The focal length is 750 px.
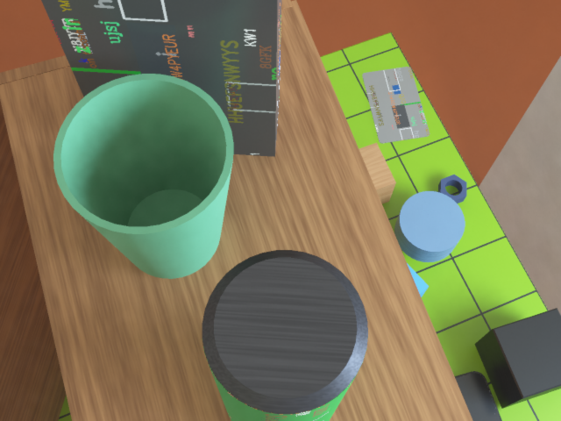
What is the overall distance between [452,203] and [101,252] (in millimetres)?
418

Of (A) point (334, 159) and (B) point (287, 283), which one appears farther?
(A) point (334, 159)

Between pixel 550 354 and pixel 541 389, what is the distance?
1.23 inches

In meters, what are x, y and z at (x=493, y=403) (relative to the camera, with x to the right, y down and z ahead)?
(0.190, 0.172, 0.664)

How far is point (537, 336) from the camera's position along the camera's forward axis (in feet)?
2.080

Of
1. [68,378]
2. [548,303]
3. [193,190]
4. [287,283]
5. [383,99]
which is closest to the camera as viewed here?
[287,283]

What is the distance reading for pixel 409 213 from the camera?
27.89 inches

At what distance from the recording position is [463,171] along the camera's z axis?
760 millimetres

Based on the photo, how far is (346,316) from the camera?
0.773 ft

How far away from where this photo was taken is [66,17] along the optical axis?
0.302 meters

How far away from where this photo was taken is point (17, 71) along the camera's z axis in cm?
42.4

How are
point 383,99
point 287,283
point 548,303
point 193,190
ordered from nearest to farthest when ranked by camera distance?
1. point 287,283
2. point 193,190
3. point 383,99
4. point 548,303

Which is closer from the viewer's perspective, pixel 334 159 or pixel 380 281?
pixel 380 281

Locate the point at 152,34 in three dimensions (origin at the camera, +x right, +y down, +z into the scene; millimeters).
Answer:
(-53, -73, 309)

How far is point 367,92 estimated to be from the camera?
0.794 m

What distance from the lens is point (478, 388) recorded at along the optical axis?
66.9 cm

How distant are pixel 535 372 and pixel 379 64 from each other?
14.25 inches

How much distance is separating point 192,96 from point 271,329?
12.4 cm

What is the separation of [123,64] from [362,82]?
1.640 ft

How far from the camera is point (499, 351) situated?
636mm

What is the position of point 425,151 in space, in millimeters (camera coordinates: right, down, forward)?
(149, -61, 769)

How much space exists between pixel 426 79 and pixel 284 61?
1.285m

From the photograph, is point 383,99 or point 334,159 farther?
point 383,99
